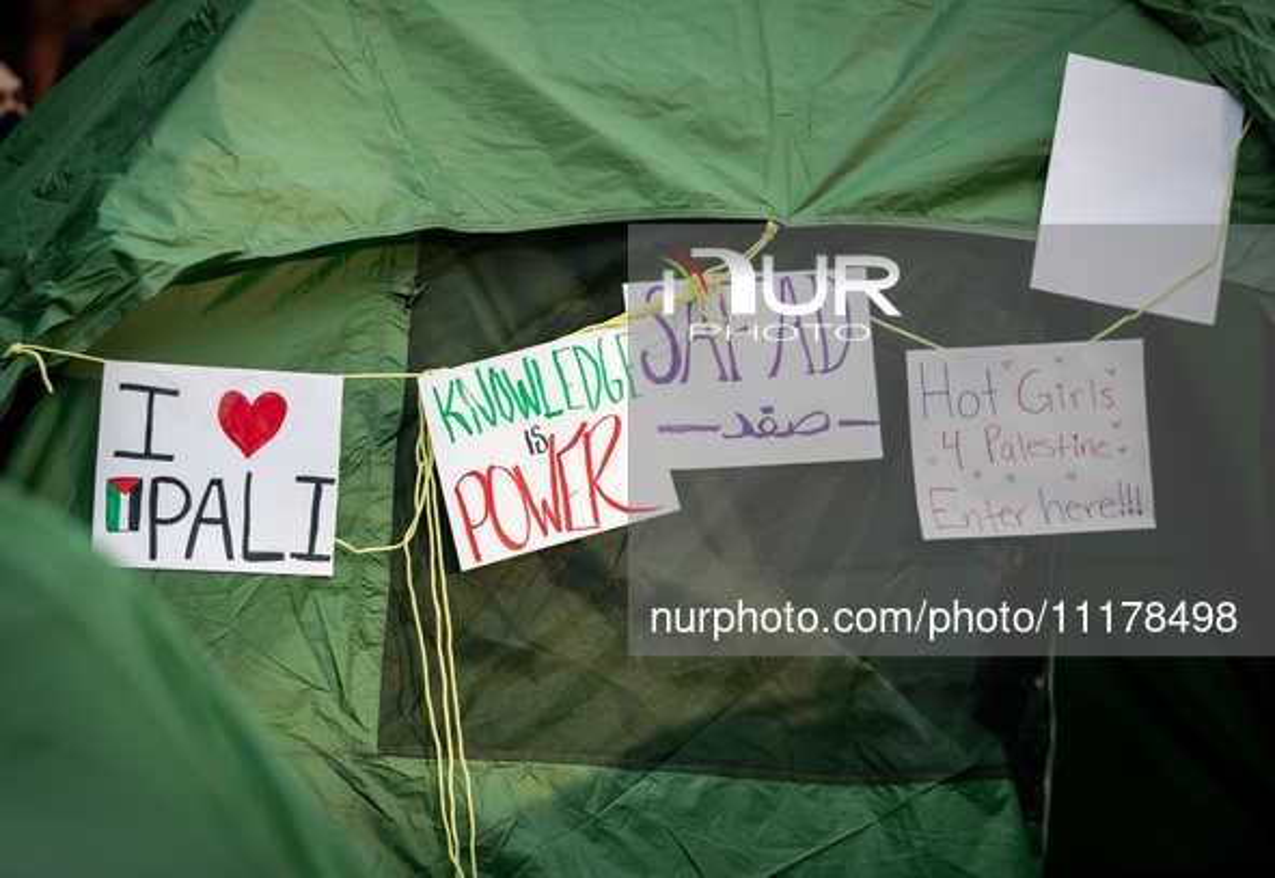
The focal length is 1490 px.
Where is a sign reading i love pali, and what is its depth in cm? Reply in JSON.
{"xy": [216, 469], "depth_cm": 171.4}
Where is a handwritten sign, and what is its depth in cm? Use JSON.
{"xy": [540, 447], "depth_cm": 174.9}
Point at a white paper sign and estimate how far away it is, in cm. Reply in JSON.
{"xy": [1135, 188], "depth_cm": 174.4}
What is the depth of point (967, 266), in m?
1.774
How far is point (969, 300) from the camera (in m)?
1.777
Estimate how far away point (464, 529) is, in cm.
173.6
